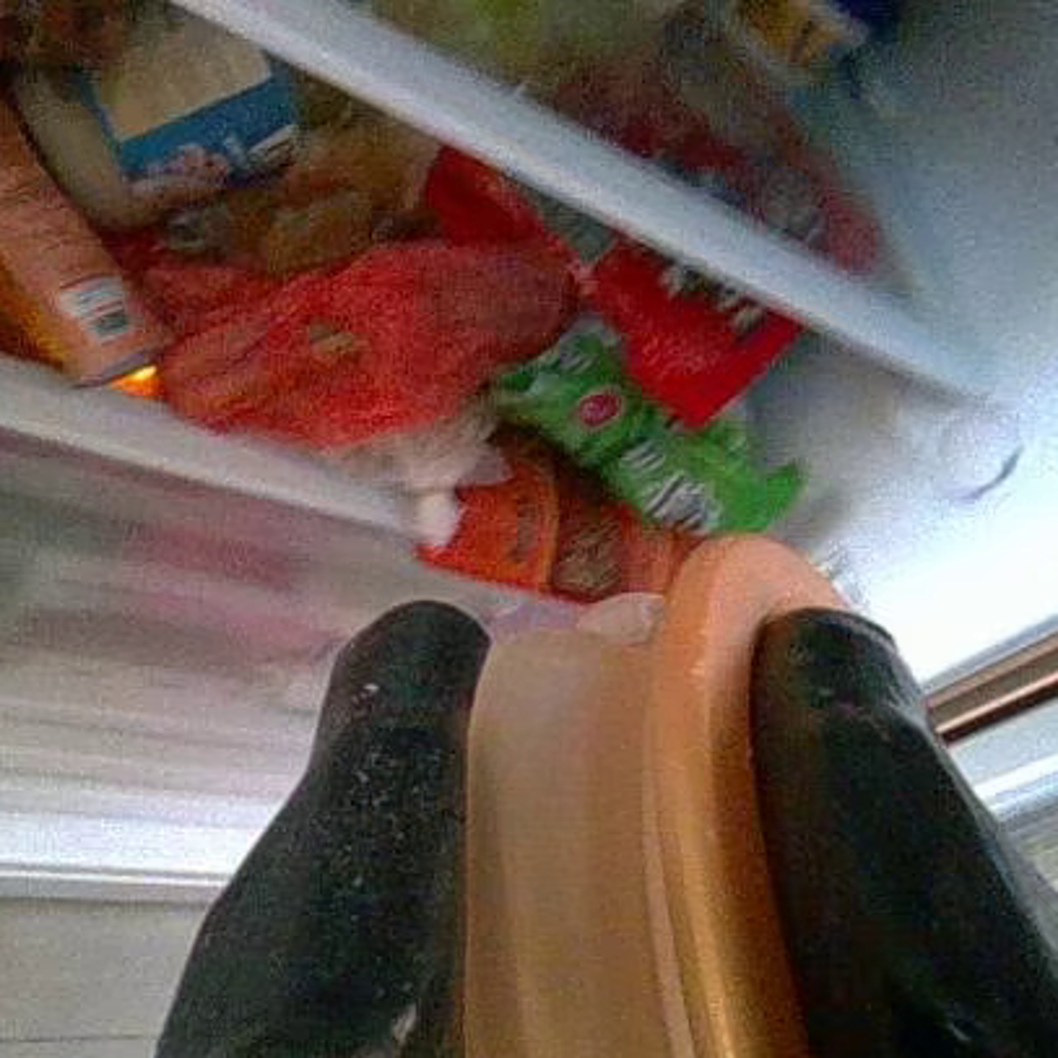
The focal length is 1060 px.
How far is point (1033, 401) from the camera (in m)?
0.50
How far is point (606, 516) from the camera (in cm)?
58.0
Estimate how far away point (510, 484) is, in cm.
54.2
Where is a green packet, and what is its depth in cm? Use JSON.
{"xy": [692, 482], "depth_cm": 53.7}
